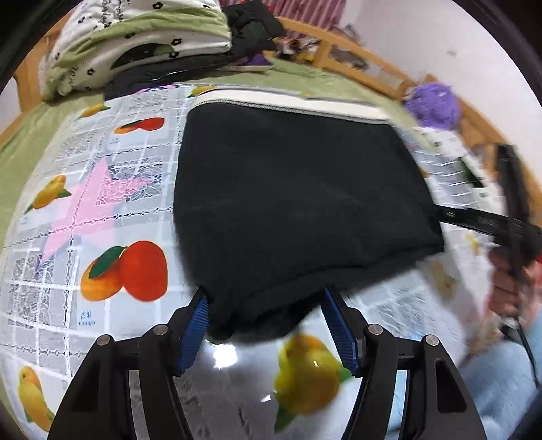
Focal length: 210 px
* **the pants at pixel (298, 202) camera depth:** 0.174 metres
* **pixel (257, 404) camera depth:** 0.106 metres
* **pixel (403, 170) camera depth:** 0.251 metres
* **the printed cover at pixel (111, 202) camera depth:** 0.168 metres
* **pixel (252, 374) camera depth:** 0.119 metres
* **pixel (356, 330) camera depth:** 0.073 metres
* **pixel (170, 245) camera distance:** 0.162 metres
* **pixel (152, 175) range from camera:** 0.201 metres
